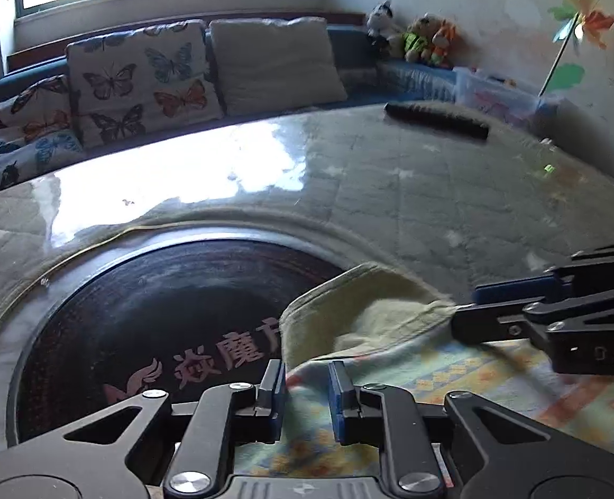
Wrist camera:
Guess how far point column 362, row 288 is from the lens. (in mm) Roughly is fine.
229
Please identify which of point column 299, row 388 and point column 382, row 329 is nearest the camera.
point column 299, row 388
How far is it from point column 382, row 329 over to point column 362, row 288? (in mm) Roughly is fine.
32
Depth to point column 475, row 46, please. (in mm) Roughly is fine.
1642
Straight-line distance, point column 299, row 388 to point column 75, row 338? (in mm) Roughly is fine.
149
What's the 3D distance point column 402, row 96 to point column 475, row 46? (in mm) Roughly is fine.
475
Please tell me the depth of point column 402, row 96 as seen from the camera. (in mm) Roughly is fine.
1870
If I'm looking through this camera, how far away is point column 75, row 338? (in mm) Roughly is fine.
208
